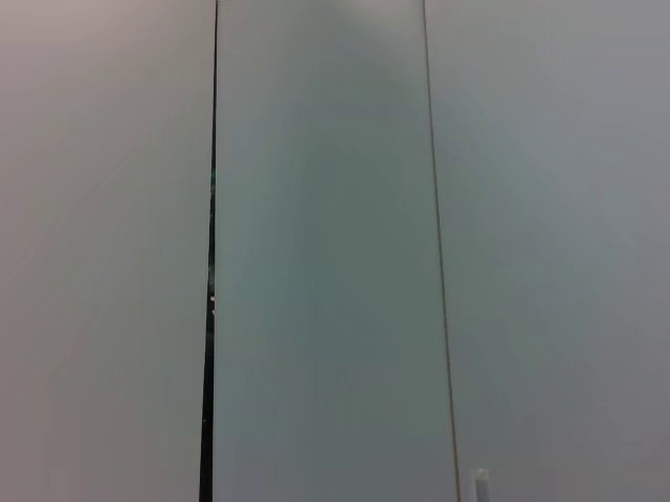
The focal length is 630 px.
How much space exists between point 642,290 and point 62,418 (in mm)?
603

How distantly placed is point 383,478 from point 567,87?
357 millimetres

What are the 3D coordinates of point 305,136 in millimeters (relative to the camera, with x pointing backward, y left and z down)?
(-720, 42, -132)

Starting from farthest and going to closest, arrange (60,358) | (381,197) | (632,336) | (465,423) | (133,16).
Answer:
(133,16)
(60,358)
(381,197)
(465,423)
(632,336)

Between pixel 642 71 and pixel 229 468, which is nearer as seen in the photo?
pixel 642 71

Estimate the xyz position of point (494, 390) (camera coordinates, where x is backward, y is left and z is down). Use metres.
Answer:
(-0.485, -0.116, 0.105)

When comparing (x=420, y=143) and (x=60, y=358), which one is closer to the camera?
(x=420, y=143)

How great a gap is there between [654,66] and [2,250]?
2.113 ft

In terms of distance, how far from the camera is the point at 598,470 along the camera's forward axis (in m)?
0.42

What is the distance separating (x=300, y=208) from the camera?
710 millimetres

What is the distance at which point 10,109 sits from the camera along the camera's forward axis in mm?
725

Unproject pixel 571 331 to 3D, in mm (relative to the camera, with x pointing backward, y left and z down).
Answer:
(-443, -159, 54)

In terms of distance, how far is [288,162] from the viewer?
73.9 cm

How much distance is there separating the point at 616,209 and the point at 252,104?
1.689ft

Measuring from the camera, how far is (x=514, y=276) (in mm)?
483

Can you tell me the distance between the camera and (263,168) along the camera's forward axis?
0.78 meters

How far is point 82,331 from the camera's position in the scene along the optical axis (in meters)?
0.73

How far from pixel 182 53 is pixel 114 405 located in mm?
476

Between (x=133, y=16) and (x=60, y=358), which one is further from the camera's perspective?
(x=133, y=16)

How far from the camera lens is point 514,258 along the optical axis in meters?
0.48

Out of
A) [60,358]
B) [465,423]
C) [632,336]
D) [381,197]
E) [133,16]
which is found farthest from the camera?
[133,16]

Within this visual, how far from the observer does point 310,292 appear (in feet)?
2.22

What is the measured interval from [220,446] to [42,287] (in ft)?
0.92
